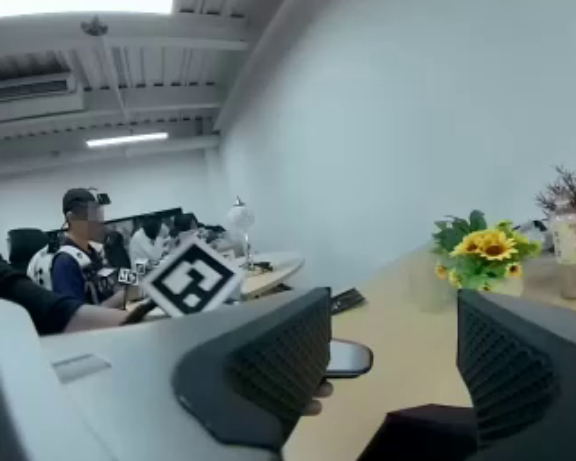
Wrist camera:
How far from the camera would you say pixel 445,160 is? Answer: Roughly 101.2 cm.
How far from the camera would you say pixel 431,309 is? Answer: Roughly 58.6 cm.
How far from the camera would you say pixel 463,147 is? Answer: Roughly 91.0 cm.
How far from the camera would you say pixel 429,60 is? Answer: Roughly 91.3 cm.
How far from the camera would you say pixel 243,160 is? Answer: Roughly 349.0 cm.
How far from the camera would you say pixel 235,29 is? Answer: Roughly 234.8 cm.
